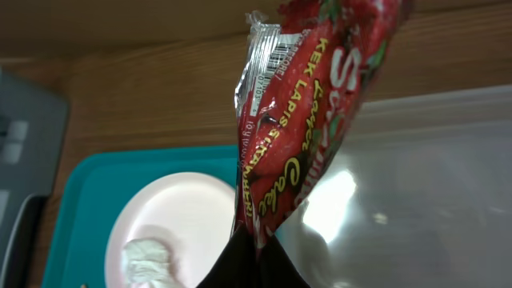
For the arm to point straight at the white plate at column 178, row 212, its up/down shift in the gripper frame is 142mm down.
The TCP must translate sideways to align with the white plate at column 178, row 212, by 95mm left.
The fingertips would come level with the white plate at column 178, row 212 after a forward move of 185mm.
